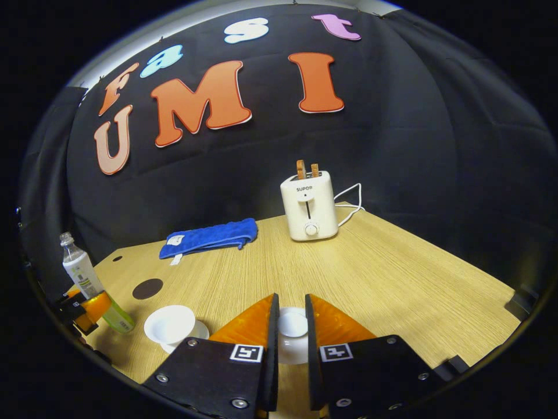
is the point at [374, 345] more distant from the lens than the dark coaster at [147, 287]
no

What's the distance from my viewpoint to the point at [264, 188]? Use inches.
26.2 inches

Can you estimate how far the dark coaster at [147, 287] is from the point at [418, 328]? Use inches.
21.4 inches

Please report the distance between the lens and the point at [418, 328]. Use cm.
12.5 centimeters

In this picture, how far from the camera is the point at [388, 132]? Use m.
0.534 meters

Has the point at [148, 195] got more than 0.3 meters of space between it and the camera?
yes

